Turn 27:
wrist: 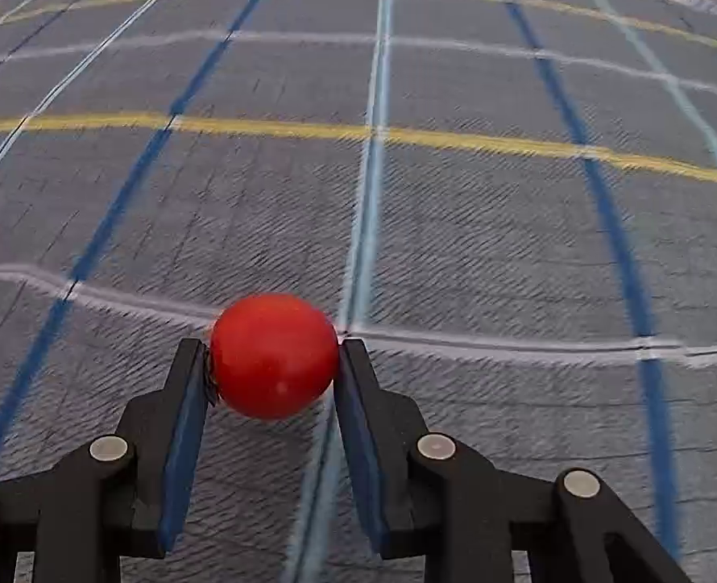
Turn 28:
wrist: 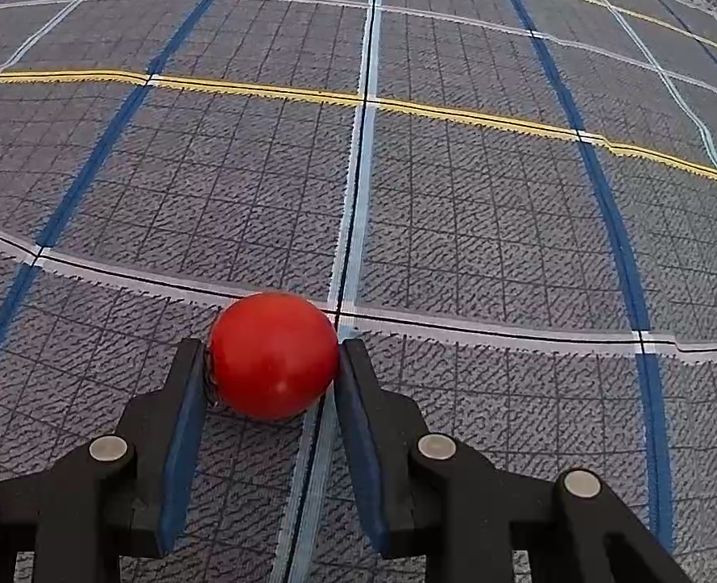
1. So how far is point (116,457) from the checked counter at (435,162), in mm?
157
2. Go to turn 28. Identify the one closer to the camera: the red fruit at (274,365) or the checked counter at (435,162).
red fruit
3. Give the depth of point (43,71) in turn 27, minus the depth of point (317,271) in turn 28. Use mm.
121
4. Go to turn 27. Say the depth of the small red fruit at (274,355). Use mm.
105
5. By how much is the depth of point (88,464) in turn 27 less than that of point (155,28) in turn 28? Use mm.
167
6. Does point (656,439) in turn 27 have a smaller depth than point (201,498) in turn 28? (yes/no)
No
